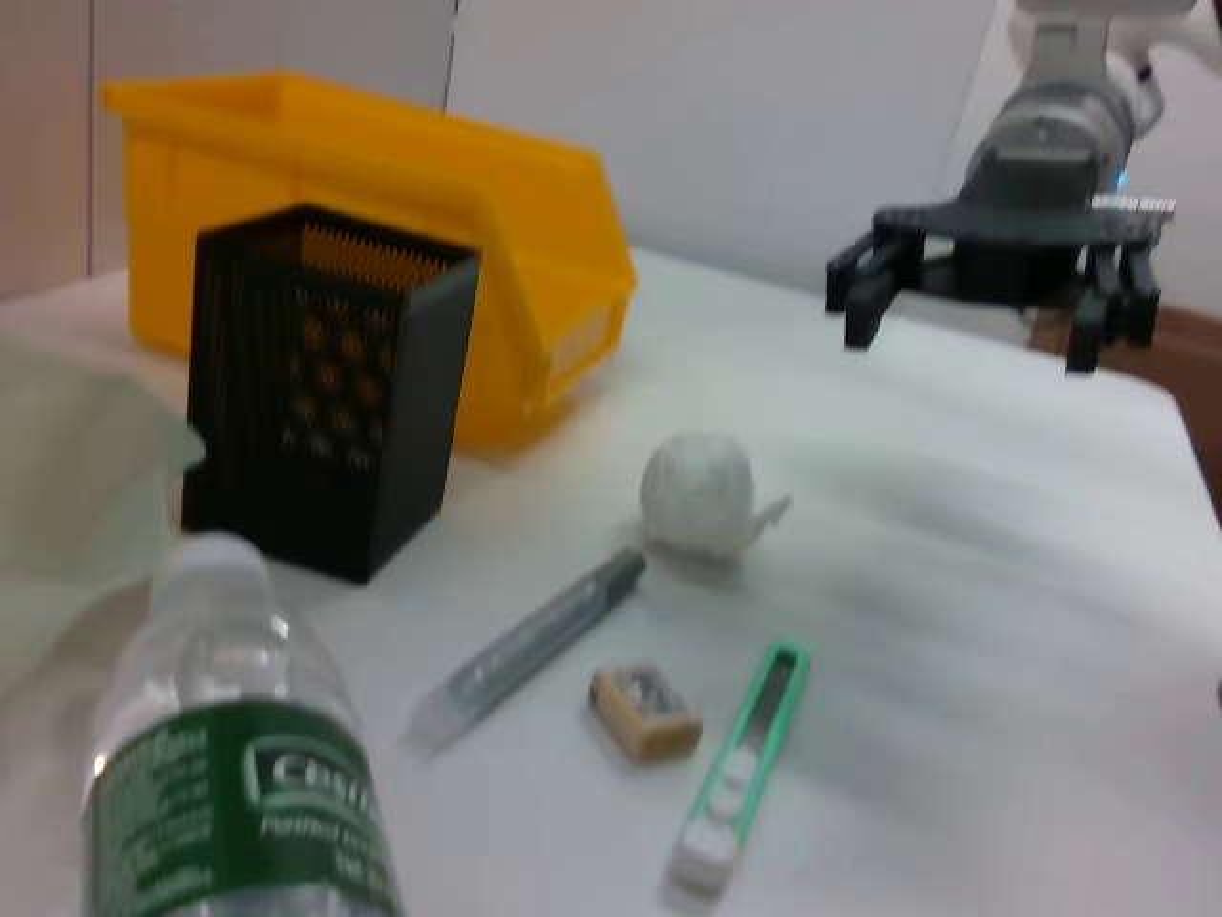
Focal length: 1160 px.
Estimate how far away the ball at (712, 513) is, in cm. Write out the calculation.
Physical size ≈ 5.3 cm
Edges: (653, 452), (747, 549)
Apparent size = √((747 - 653)² + (549 - 452)²) = 135 px
Distance = focal length · physical size / apparent size = 1160 · 5.3 / 135 = 45.5 cm
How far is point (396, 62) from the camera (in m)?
0.867
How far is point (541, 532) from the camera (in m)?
0.462
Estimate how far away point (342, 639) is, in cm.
37.2
